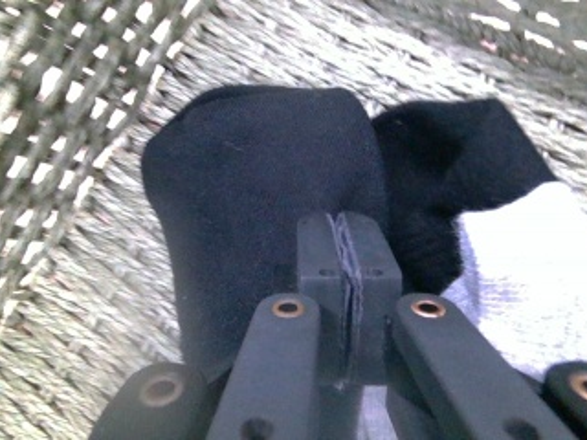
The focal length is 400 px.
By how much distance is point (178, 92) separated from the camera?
153 mm

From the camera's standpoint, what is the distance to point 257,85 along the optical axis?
0.471 ft

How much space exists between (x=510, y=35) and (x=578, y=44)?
0.77 inches

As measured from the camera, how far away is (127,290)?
148 millimetres

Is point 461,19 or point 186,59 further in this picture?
point 186,59

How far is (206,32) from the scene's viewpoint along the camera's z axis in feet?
0.505

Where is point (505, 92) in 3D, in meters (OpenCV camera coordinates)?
(0.070, -0.042, 0.130)

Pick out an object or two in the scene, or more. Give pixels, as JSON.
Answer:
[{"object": "black sock", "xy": [250, 184]}, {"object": "white sock", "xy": [532, 266]}]

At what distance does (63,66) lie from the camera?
0.115 m

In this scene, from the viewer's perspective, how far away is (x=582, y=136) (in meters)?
0.123

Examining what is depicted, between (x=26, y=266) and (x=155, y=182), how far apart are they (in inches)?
2.31

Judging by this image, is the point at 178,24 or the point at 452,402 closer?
the point at 452,402

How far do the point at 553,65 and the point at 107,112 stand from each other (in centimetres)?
15.0

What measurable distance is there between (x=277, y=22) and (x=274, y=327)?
124 millimetres

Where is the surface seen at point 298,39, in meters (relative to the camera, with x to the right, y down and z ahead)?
(0.002, -0.067, 0.147)

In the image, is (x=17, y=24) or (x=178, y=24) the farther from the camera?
(x=178, y=24)

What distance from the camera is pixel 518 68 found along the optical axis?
5.12 inches

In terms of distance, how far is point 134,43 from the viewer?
0.437 ft
